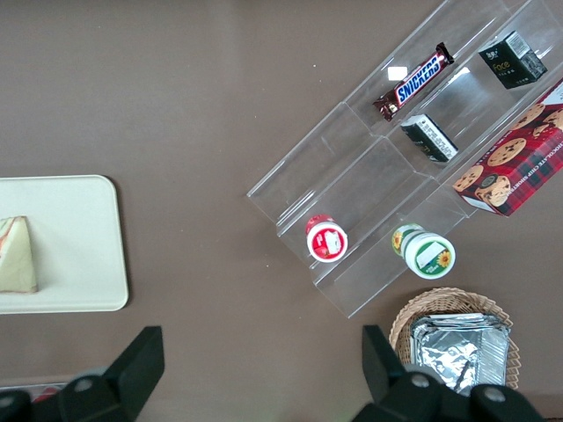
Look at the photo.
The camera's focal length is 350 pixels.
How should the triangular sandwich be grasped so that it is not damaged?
Gently, with a light grip
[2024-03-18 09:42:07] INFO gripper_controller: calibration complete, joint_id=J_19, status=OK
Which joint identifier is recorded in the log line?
The recorded joint identifier is J_19.
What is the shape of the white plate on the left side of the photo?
Rectangular with rounded corners
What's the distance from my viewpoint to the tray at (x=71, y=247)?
Looks like 0.644 metres.
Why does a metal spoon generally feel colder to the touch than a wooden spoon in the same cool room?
Metal conducts heat away from the hand more quickly than wood does.
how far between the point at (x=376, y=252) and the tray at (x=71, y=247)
About 0.547 metres apart.
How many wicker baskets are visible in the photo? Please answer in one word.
One
